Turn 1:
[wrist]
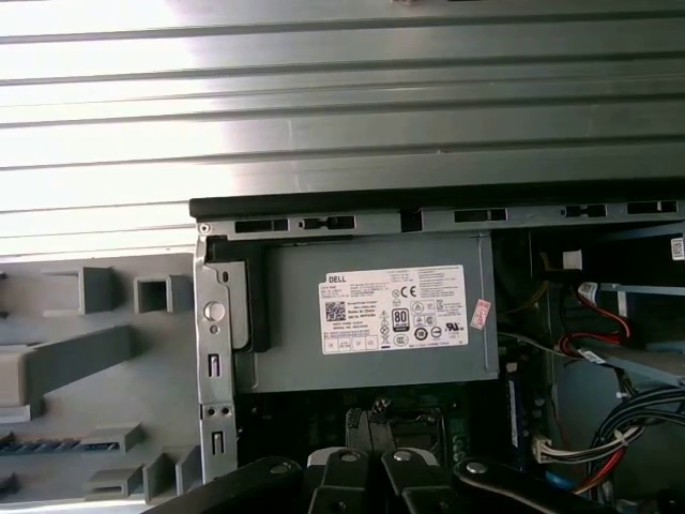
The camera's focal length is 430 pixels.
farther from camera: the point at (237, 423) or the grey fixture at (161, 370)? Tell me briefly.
The farther one is the grey fixture at (161, 370).
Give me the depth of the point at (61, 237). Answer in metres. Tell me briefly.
Around 0.378 m.
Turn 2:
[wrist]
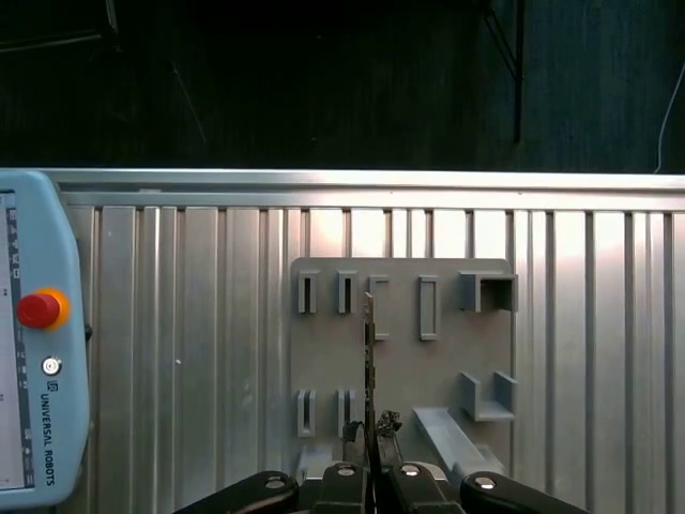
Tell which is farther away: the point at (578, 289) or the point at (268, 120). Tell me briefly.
The farther one is the point at (268, 120).
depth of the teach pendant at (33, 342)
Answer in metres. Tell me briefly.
0.363 m.
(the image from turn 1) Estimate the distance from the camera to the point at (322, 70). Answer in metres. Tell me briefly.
About 0.387 m from the camera.
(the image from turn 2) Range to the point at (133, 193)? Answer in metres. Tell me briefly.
Estimated at 0.401 m.
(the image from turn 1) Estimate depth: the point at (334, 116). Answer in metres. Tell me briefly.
About 0.386 m.
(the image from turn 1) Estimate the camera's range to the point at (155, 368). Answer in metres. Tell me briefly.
Close to 0.370 m.
